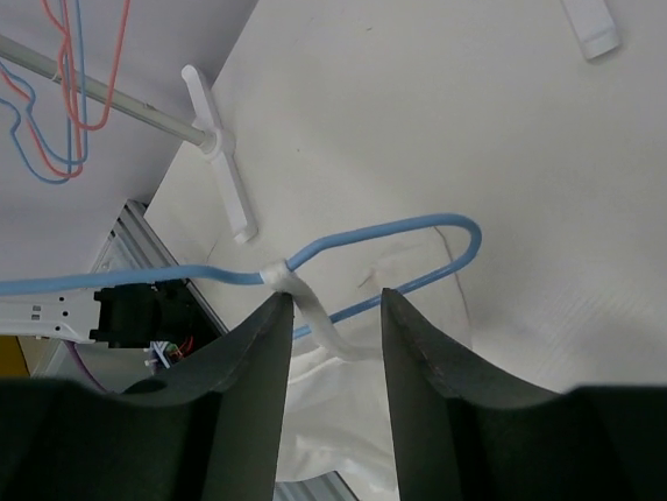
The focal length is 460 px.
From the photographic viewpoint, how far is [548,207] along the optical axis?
0.423 m

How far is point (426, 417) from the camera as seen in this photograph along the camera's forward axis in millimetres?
75

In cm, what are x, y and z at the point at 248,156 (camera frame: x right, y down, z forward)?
(-12.9, -14.3, 69.1)

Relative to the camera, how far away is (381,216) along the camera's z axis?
53.1cm

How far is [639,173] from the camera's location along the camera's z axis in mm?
385

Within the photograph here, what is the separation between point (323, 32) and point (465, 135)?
0.292 meters

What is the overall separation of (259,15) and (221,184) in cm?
29.7

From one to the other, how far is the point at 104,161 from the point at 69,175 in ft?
0.203

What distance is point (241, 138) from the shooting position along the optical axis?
709 millimetres

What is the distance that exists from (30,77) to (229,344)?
2.481ft

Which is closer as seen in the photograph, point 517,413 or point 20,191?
point 517,413

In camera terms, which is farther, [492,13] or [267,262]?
[267,262]

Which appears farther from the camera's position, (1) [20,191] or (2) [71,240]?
(2) [71,240]

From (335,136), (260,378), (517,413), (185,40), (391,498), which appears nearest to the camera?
(517,413)

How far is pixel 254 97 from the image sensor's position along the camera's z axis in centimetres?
70.8

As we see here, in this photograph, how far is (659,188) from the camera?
374 millimetres

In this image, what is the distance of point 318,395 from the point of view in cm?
50.6

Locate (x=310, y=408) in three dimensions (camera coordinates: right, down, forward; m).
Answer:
(-0.026, 0.176, 0.509)

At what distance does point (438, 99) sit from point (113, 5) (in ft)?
1.710

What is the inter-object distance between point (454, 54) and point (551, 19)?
0.103 m

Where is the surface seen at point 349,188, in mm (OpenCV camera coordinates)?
(20, -77, 564)

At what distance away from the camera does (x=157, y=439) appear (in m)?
0.048

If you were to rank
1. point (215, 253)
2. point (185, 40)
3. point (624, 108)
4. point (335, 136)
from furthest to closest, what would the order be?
point (185, 40), point (215, 253), point (335, 136), point (624, 108)
